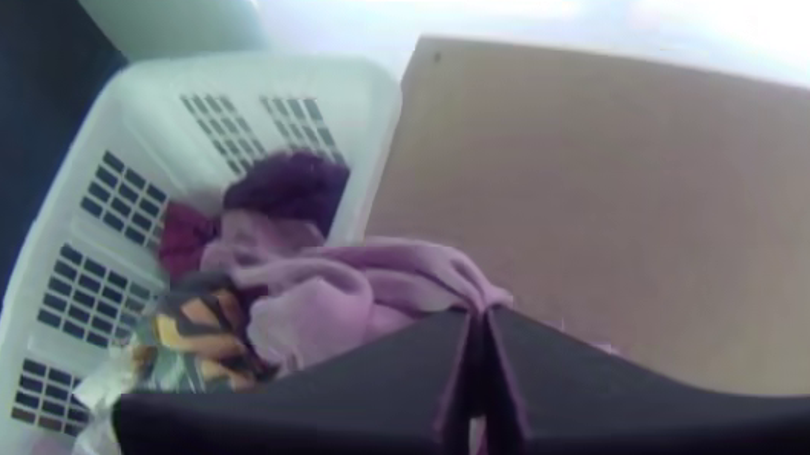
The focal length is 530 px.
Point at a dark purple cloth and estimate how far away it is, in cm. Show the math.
Position in the image: (291, 189)
Edge pixels: (278, 218), (295, 152)
Size in pixels = √((295 - 278)² + (218 - 152)²) = 68 px
Real size ≈ 7.4 cm
Distance = focal length · real size / size in pixels = 530 · 7.4 / 68 = 57.7 cm
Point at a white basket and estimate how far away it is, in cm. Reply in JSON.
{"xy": [199, 114], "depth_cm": 56.8}
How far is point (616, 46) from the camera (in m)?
0.724
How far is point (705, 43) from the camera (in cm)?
67.4
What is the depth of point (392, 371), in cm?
6.6
